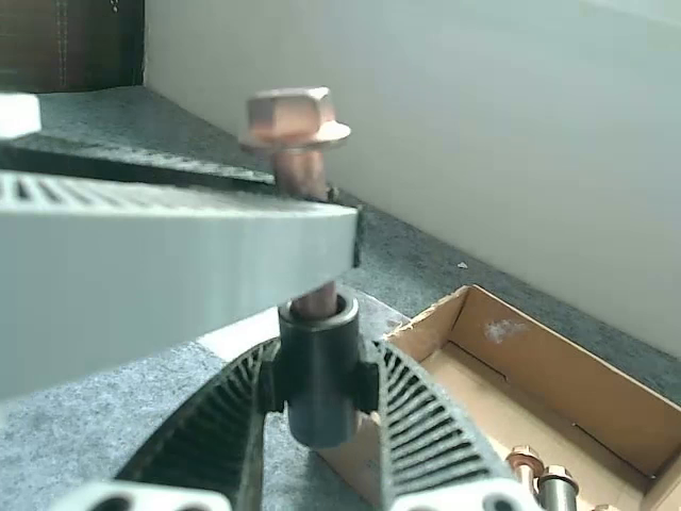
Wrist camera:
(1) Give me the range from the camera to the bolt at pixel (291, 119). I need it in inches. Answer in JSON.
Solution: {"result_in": 3.3}
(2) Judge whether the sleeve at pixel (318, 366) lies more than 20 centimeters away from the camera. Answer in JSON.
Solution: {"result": false}
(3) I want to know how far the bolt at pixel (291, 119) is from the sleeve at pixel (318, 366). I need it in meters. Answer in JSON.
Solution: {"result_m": 0.054}
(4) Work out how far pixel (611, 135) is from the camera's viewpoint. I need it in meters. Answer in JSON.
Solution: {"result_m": 0.397}
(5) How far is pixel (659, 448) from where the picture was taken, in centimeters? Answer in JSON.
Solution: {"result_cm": 28.4}
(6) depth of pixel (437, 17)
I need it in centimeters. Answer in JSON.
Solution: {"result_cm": 44.1}
